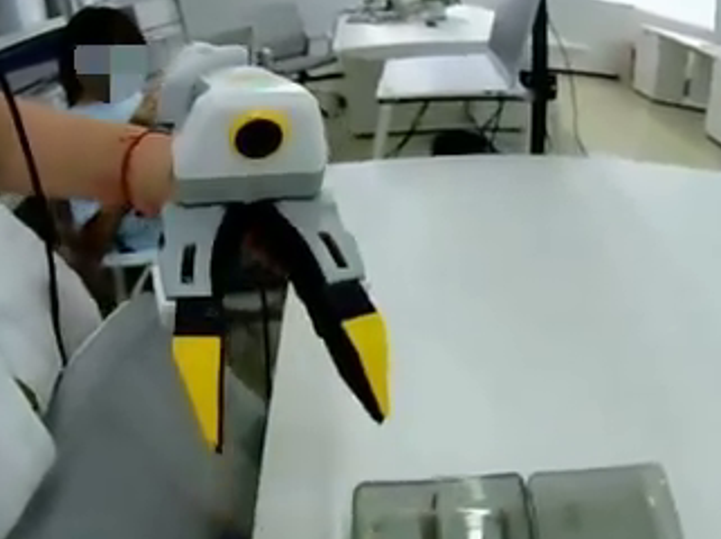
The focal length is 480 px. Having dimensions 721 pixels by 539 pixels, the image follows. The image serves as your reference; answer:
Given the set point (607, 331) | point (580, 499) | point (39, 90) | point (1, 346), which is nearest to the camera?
point (1, 346)

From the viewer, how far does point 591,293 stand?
494mm

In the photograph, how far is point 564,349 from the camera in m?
0.430

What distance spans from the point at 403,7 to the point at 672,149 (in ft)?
6.806

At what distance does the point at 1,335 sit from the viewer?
19.5cm

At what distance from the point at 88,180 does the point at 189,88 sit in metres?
0.140

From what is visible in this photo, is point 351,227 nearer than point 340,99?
Yes

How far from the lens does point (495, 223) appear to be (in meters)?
0.621

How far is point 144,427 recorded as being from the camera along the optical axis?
11.62 inches

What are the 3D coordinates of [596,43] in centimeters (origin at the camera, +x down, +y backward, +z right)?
(-245.3, -407.5, 238.9)

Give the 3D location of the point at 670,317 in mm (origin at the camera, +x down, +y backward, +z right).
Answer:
(33, -453, 349)

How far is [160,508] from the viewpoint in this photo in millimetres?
280

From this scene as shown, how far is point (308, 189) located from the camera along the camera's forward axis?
0.253m

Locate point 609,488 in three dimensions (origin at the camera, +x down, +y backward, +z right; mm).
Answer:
(145, -281, 184)

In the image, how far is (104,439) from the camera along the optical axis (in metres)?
0.265

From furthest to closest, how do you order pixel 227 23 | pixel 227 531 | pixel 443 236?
pixel 227 23
pixel 443 236
pixel 227 531

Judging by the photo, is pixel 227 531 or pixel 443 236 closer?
pixel 227 531

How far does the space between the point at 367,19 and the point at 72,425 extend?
10.429ft

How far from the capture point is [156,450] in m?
0.298

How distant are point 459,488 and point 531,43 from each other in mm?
908

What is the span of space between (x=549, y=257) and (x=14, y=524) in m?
0.582

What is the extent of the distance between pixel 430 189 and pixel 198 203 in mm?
521
